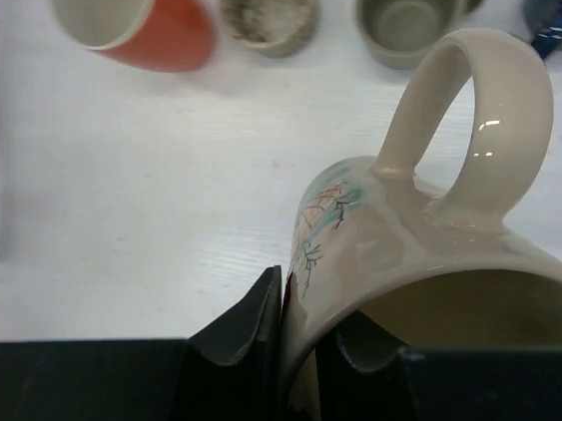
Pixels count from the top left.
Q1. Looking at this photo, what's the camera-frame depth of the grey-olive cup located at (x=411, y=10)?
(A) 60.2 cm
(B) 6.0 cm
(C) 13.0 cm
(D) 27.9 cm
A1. D

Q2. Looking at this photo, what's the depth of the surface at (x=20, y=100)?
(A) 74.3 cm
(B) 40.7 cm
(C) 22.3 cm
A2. B

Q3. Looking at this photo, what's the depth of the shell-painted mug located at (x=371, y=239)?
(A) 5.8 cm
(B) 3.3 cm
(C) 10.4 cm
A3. C

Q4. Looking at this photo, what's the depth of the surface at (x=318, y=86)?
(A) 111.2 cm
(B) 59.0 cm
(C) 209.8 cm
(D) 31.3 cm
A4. D

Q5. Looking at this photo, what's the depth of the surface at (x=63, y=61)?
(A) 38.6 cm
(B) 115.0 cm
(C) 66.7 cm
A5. A

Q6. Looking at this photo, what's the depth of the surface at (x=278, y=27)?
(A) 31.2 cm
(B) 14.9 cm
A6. A

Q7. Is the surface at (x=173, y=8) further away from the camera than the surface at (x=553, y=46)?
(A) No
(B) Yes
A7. B

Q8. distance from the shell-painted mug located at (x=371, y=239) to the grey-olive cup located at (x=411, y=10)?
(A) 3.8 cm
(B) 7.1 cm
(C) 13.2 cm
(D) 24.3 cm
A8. D

